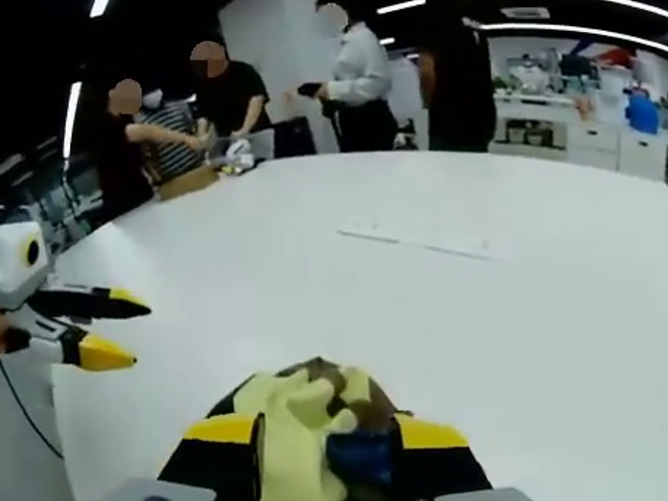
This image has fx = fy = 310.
Q: Length of the straight line joining the strip seen at [417, 244] and the surface at [541, 443]?
A: 341 mm
Q: How far is the surface at [382, 332] from where the picture was taken?
A: 325 mm
Q: Let me check the distance from the surface at [275, 383] to the garment seen at [304, 473].
A: 92 mm
Q: Estimate, in the real 3D scene, the distance from the surface at [161, 380] to the surface at [396, 279].
A: 332 mm
Q: Need depth of the strip seen at [417, 244] from the camera.
A: 467 mm
Q: Which has the larger distance to the camera, the garment seen at [304, 473] or the surface at [275, 383]?
A: the surface at [275, 383]
Q: Give me the depth of the surface at [161, 380].
A: 317 mm
